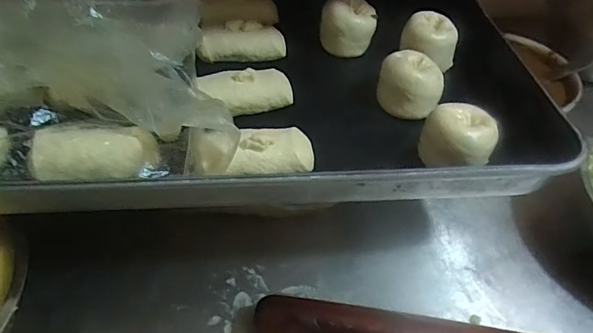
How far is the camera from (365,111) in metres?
0.453

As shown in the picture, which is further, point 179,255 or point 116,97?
point 179,255

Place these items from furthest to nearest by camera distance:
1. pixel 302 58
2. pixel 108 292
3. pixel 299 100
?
pixel 302 58 → pixel 299 100 → pixel 108 292

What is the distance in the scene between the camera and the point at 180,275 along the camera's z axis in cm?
42.5

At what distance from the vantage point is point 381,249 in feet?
1.545

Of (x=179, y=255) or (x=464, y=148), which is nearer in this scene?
(x=464, y=148)

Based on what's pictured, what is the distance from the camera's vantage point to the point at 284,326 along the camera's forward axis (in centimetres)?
37.7

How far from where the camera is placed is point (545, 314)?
421 mm

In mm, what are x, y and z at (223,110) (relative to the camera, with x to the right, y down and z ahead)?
(-53, -41, 340)

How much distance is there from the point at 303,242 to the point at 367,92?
163 millimetres

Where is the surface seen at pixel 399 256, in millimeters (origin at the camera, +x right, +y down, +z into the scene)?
(103, 90, 465)

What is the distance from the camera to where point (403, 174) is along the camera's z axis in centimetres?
33.2

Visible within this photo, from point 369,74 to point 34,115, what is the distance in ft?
1.030

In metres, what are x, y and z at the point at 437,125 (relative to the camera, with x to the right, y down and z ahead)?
(0.114, -0.033, 0.377)

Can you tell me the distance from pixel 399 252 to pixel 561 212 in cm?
18.4

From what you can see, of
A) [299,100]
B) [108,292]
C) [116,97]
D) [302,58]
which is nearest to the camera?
[116,97]

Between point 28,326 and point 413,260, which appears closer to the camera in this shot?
point 28,326

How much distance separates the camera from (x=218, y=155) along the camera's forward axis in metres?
0.355

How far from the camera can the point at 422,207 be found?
514 mm

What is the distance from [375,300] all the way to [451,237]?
11.7cm

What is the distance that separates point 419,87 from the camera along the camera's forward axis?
16.84 inches

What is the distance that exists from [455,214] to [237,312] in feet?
0.836

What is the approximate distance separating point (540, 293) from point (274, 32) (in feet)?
1.224
